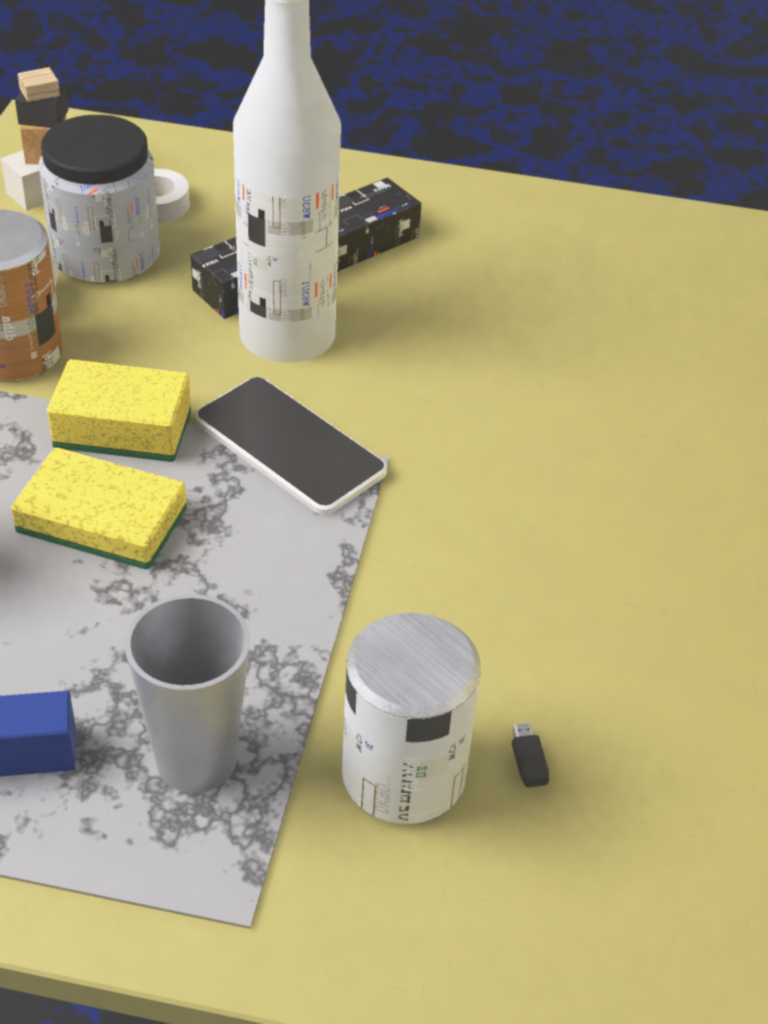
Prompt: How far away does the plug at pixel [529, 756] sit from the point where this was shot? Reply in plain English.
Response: Somewhere near 35.9 inches.

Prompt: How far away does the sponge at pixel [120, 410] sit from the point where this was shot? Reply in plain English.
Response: Somewhere near 42.1 inches.

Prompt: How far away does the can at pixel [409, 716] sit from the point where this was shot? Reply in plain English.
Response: Somewhere near 31.8 inches.

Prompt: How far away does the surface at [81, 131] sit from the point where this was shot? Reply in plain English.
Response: Somewhere near 47.1 inches.

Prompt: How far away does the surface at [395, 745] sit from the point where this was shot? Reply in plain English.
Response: Somewhere near 32.6 inches.

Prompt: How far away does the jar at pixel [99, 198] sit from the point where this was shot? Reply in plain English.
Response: Somewhere near 46.2 inches.

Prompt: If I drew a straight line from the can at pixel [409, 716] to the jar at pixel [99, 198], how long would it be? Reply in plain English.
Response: Roughly 22.0 inches.

